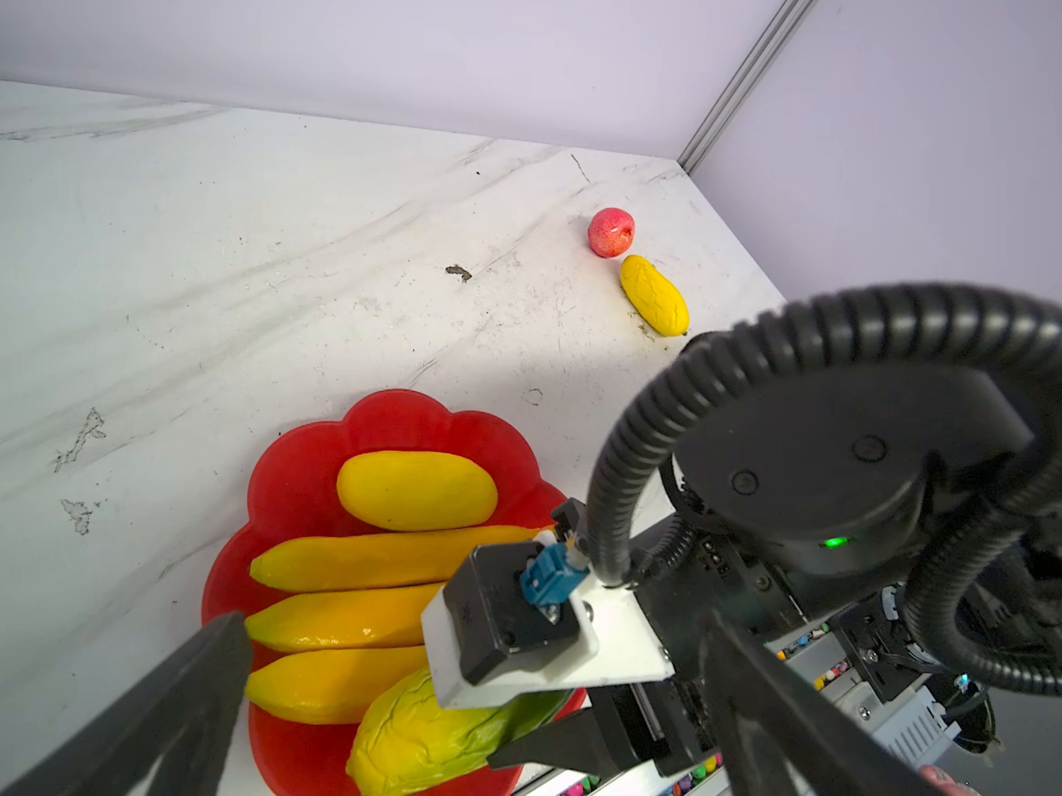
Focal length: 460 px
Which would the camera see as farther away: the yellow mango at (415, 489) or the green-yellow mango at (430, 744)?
yellow mango
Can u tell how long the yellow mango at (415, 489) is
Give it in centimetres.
11.5
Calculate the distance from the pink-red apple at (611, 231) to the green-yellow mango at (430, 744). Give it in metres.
0.565
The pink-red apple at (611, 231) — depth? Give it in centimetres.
60.7
